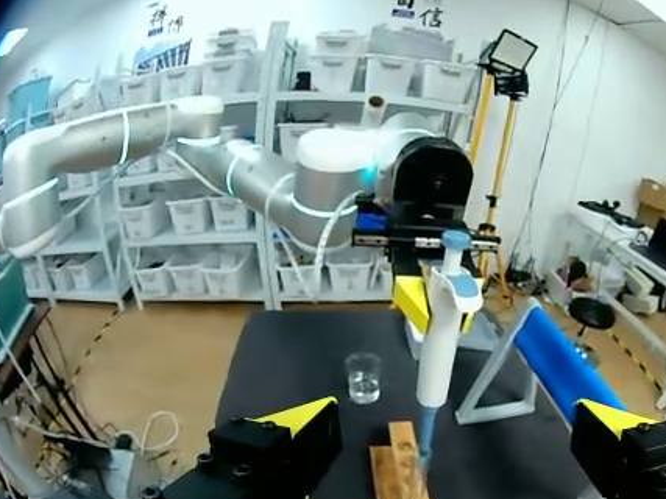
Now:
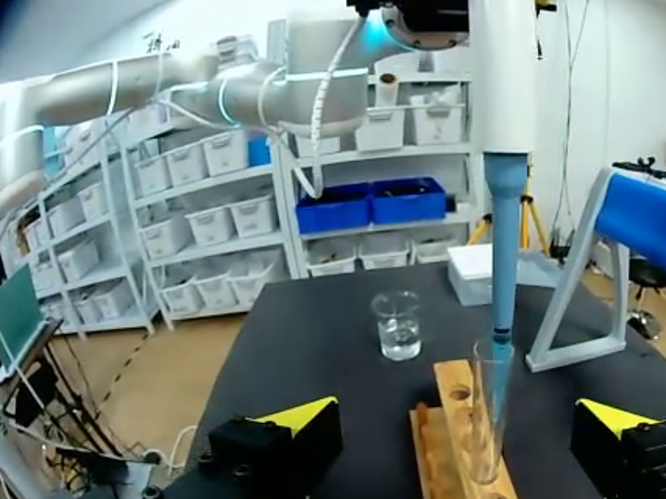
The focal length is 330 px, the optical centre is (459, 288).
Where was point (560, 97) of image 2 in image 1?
[540, 131]
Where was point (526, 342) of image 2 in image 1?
[458, 398]
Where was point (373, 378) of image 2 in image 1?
[343, 416]
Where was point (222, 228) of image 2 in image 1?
[200, 219]
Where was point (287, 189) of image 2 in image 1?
hidden
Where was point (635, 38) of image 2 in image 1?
[626, 81]
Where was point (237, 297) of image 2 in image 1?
[208, 286]
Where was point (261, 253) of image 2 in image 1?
[234, 247]
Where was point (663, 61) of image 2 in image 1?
[649, 106]
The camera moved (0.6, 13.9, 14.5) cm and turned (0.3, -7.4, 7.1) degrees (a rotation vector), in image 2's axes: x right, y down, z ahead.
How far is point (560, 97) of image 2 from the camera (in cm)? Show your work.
Match in image 1: (540, 131)
Lens distortion: too large to triangulate
Estimated depth ≈ 217.3 cm
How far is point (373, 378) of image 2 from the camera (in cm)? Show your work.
Match in image 1: (343, 416)
Lens distortion: too large to triangulate
Estimated depth ≈ 43.1 cm
